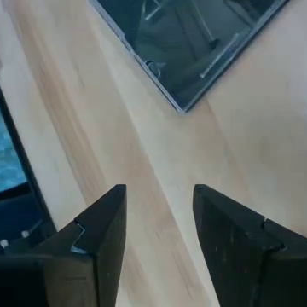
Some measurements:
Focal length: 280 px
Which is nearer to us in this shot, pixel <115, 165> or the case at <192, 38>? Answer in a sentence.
The case at <192, 38> sits closer.
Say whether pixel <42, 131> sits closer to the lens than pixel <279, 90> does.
No.
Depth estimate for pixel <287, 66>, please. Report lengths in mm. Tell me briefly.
97 millimeters, roughly.
